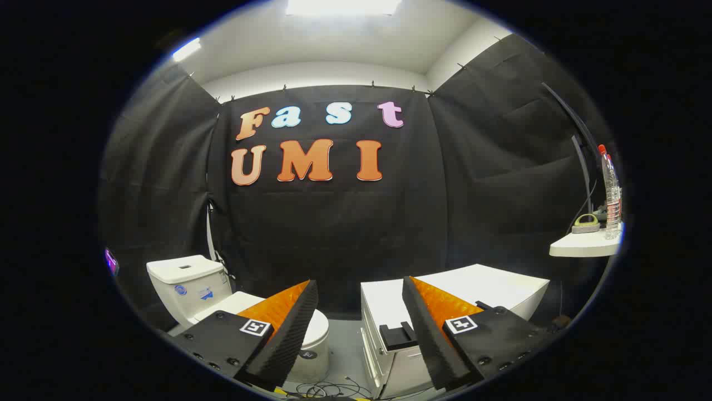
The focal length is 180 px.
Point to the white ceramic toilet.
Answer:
[188,287]

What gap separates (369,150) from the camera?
122.8cm

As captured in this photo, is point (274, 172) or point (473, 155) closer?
point (473, 155)

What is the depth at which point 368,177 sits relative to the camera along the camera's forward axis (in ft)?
4.02

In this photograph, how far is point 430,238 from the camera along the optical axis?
1.24 meters

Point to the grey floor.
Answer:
(344, 356)

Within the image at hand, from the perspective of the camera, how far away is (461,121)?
103.3 centimetres

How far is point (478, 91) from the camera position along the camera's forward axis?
787 millimetres

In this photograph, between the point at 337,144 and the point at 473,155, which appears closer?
the point at 473,155

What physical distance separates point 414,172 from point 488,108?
77.3 cm

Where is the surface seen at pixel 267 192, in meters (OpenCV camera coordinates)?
(-0.684, -0.130, 1.205)

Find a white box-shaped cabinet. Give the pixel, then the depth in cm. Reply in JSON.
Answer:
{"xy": [500, 290], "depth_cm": 41.6}

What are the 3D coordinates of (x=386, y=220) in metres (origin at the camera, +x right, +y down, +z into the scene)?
(0.173, 0.096, 1.237)

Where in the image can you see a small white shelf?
(578, 248)

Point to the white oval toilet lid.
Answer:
(320, 329)

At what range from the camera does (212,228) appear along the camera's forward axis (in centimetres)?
120.2

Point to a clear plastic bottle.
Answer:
[610, 195]

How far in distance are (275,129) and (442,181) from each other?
54.22 inches

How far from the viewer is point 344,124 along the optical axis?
1234mm

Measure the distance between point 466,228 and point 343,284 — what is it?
998 millimetres

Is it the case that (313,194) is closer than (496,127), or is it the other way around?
(496,127)

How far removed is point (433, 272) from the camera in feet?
4.08

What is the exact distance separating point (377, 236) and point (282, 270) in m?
0.79
